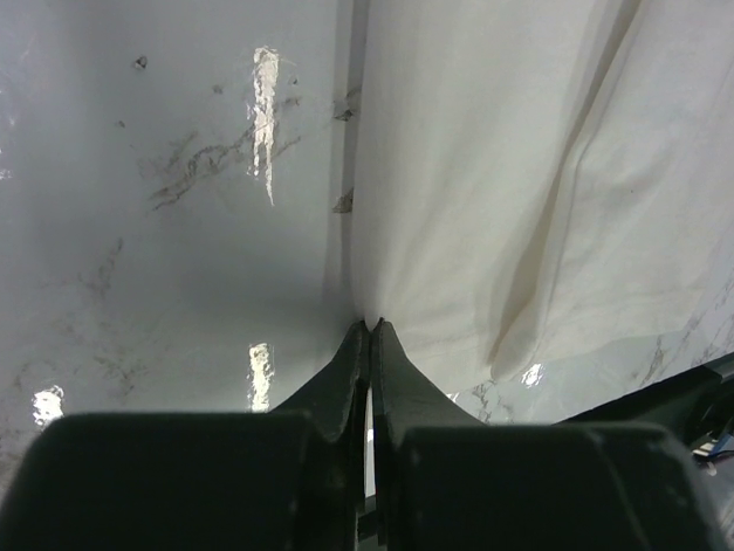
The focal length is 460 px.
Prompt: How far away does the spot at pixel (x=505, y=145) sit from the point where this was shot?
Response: 142 mm

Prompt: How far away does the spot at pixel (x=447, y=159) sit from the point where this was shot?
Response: 134 mm

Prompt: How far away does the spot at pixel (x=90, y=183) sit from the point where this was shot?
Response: 95 mm

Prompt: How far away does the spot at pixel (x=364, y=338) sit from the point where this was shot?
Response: 128 mm

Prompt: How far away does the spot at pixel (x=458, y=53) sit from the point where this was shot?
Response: 119 mm

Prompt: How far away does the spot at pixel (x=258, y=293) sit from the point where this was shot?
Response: 127 mm

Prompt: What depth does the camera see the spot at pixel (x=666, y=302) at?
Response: 254 mm

